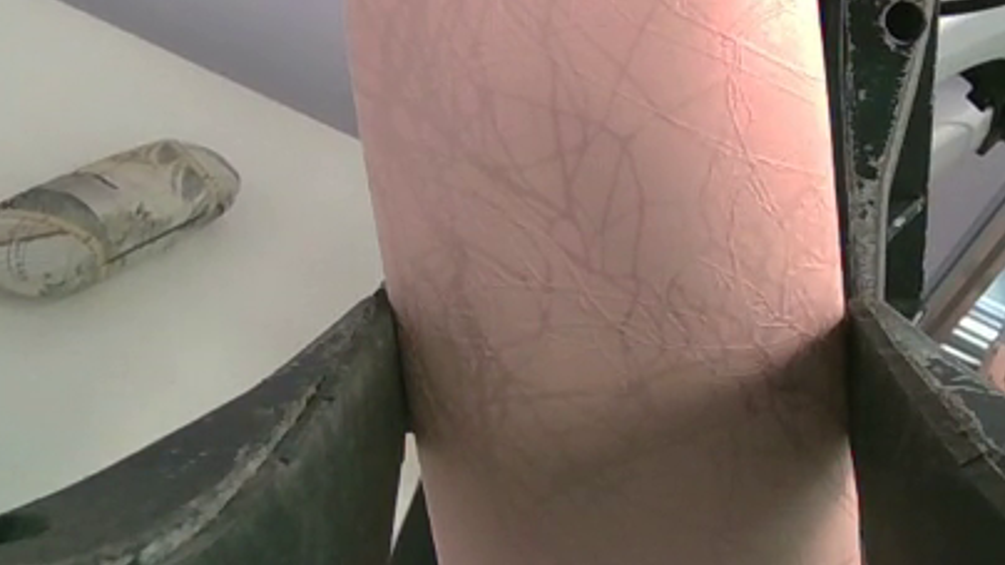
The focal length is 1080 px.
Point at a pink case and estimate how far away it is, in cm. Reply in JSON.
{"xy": [588, 80], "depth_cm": 12.3}
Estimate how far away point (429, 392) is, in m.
0.138
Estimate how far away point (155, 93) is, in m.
0.727
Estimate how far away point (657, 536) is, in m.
0.133
